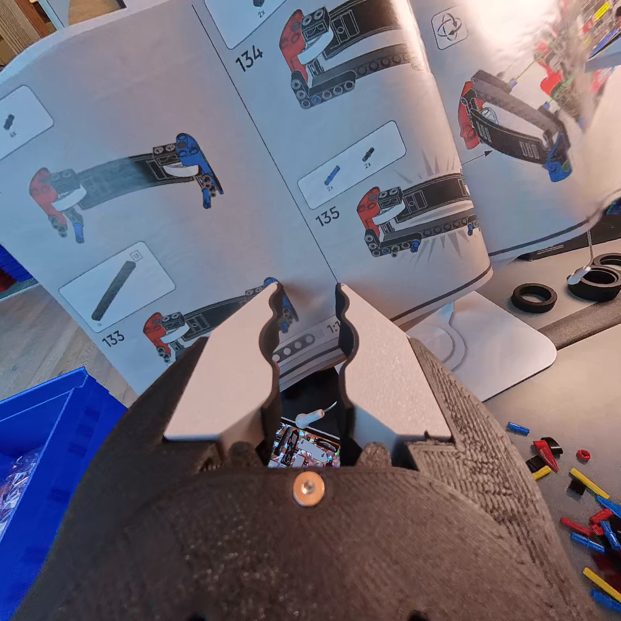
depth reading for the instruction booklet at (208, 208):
135 mm
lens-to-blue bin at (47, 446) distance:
266 mm
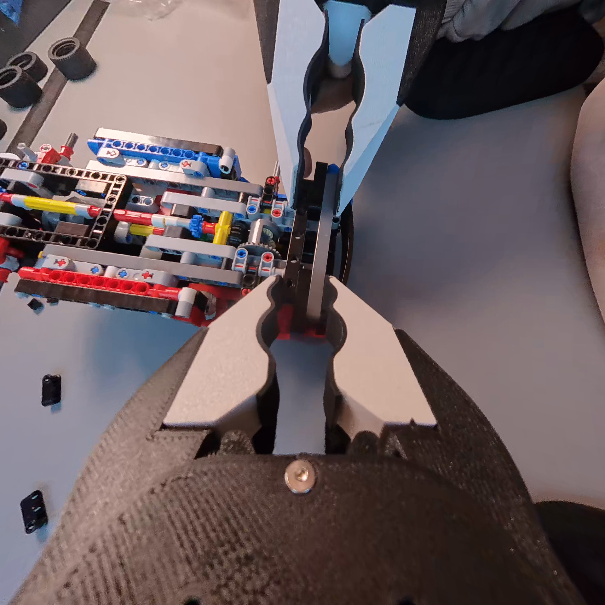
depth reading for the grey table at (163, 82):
308 mm
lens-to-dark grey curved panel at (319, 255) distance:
150 mm
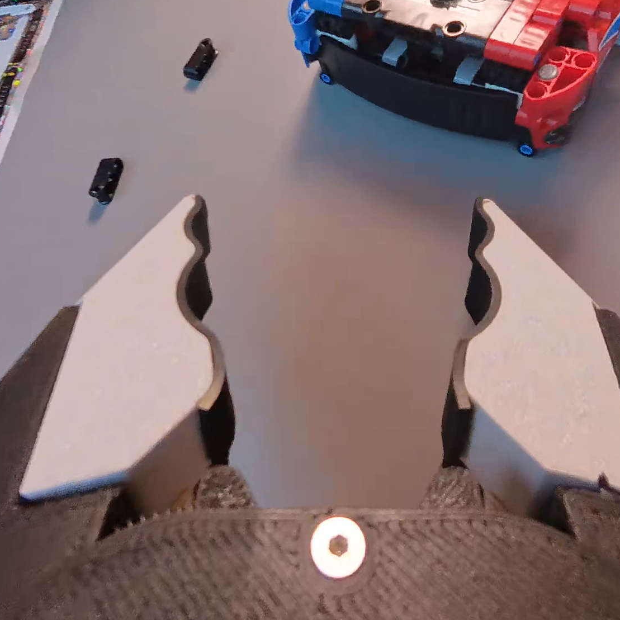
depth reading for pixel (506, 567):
52 mm
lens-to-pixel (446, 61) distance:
160 mm
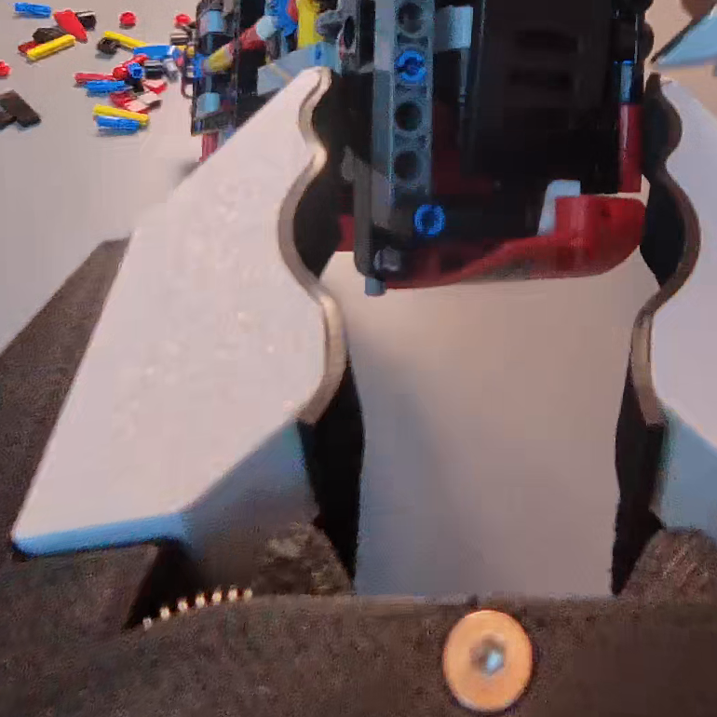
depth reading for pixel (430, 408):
261 mm
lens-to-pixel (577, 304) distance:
293 mm
